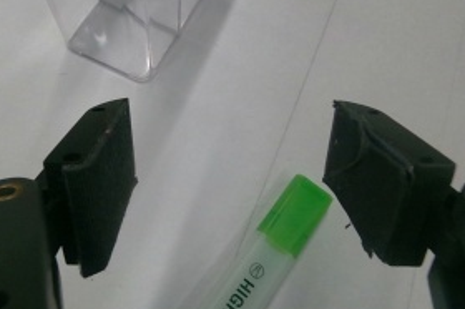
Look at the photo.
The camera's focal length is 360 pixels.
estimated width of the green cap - 2.3 centimeters
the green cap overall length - 4.0 centimeters
